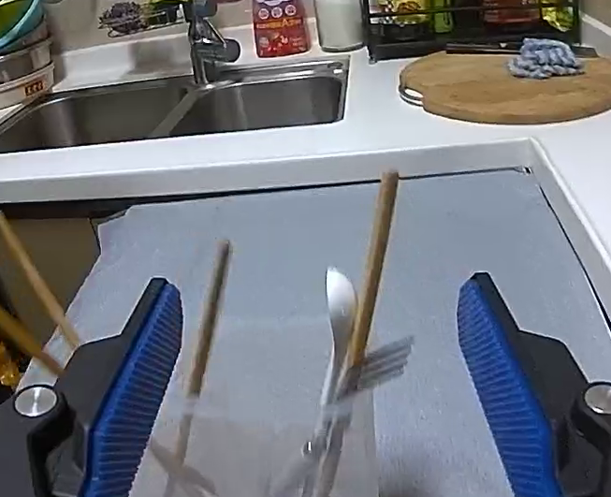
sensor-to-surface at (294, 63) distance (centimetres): 109.3
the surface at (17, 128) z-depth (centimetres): 106.6
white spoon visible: yep
